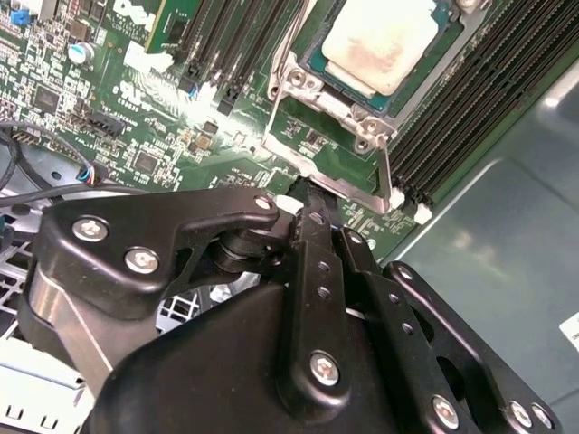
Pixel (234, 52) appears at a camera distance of 17.3 cm.
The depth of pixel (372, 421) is 6.5 cm.
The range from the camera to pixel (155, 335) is 6.8 cm.
